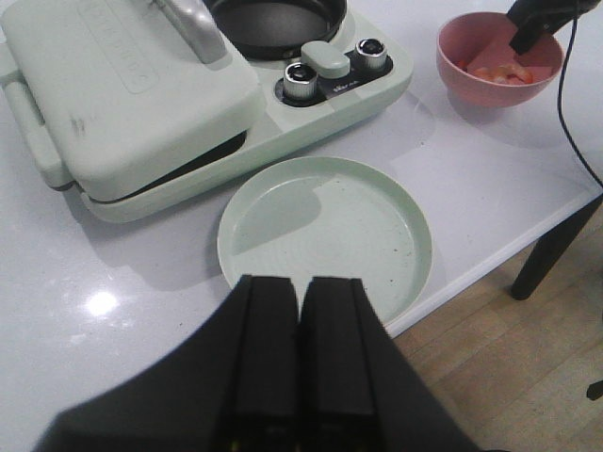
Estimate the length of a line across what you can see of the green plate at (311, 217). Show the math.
Real span ≈ 18.4 cm
Opposite edges: (226, 207), (431, 256)
Apparent span = √((431 - 226)² + (256 - 207)²) = 211 px
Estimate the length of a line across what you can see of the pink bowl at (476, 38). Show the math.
Real span ≈ 13.5 cm
Opposite edges: (436, 56), (561, 63)
Apparent span = √((561 - 436)² + (63 - 56)²) = 125 px
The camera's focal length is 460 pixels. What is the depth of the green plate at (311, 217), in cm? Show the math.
Depth = focal length · real span / apparent span = 460 · 18.4 / 211 = 40.1 cm
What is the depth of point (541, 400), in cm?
110.8
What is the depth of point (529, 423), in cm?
107.7
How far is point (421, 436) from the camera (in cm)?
6.5
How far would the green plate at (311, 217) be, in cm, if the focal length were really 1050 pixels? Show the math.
Depth = focal length · real span / apparent span = 1050 · 18.4 / 211 = 91.6 cm
